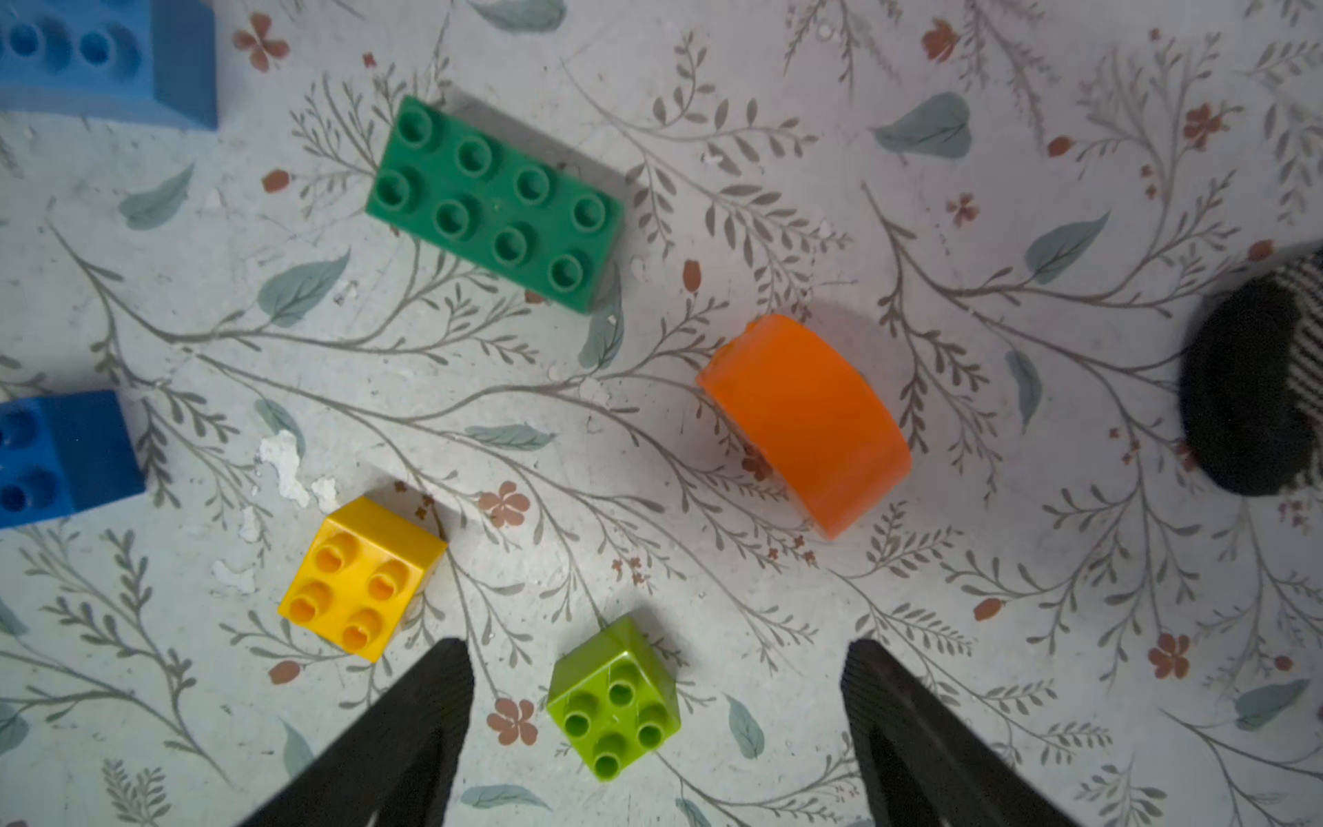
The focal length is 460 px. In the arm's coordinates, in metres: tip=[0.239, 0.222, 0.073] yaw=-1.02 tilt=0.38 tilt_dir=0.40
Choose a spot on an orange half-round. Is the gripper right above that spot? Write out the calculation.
Orange half-round: at (805, 422)
Going straight down, the gripper lands at: (647, 543)
Error right in the image ≈ 0.040 m
Error up in the image ≈ 0.044 m
Image right, in the arm's axes = (cos(yaw), sin(yaw)) = (cos(-1.02), sin(-1.02)) = (0.523, -0.852)
Image up, in the arm's axes = (-sin(yaw), cos(yaw)) = (0.852, 0.523)
Move = error right · image right + error up · image up = 0.040 · (0.523, -0.852) + 0.044 · (0.852, 0.523) = (0.058, -0.011) m
Target = tip + move = (0.239, 0.222) + (0.058, -0.011) = (0.297, 0.211) m
Distance to move = √(0.058² + (-0.011)²) = 0.059 m
Lined up (within 0.02 m)? 0.059 ≥ 0.02, so no
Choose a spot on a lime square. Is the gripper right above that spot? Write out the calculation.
Lime square: at (614, 695)
Going straight down, the gripper lands at: (647, 543)
Error right in the image ≈ -0.011 m
Error up in the image ≈ -0.038 m
Image right, in the arm's axes = (cos(yaw), sin(yaw)) = (cos(-1.02), sin(-1.02)) = (0.523, -0.852)
Image up, in the arm's axes = (-sin(yaw), cos(yaw)) = (0.852, 0.523)
Move = error right · image right + error up · image up = -0.011 · (0.523, -0.852) + (-0.038) · (0.852, 0.523) = (-0.038, -0.011) m
Target = tip + move = (0.239, 0.222) + (-0.038, -0.011) = (0.201, 0.211) m
Distance to move = √((-0.038)² + (-0.011)²) = 0.040 m
Lined up (within 0.02 m)? 0.040 ≥ 0.02, so no
